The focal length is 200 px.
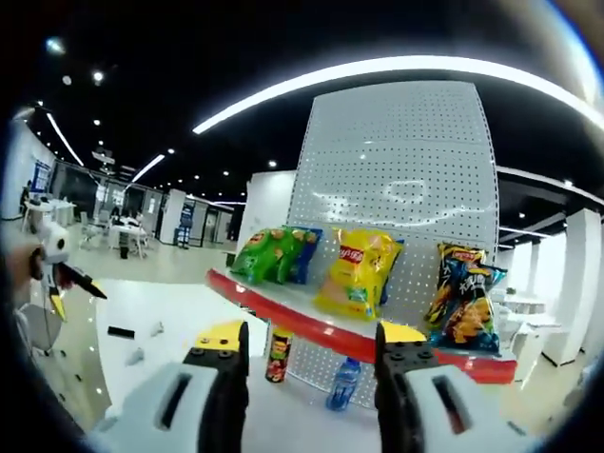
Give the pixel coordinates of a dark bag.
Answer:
(459,299)

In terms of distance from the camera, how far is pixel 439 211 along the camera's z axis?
1.482 ft

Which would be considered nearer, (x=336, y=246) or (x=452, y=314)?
(x=452, y=314)

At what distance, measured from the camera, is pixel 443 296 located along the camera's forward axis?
11.82 inches

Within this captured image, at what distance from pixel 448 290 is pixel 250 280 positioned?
430 mm

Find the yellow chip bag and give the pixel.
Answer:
(359, 275)

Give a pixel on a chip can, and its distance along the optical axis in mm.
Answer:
(279,354), 530 mm

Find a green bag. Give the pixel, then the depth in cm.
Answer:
(271, 255), 51.7 cm

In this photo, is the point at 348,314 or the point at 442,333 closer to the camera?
the point at 442,333

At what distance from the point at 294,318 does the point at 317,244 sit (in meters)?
0.351

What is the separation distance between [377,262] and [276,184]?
309.6cm

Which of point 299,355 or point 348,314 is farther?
point 299,355

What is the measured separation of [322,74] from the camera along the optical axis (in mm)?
1095

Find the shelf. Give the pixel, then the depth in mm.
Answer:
[311,321], 300 mm

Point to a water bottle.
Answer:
[342,384]

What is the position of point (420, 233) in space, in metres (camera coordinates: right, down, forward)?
(0.322, 0.019, 0.477)

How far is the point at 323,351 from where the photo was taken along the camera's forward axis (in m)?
0.573

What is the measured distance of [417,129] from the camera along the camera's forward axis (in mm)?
515

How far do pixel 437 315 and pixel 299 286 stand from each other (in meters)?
0.359

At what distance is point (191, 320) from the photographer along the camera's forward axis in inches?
42.33

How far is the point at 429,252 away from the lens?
453 mm

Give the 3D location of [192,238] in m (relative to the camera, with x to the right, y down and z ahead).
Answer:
(-3.901, 0.418, 6.391)

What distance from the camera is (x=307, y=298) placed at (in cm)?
42.3
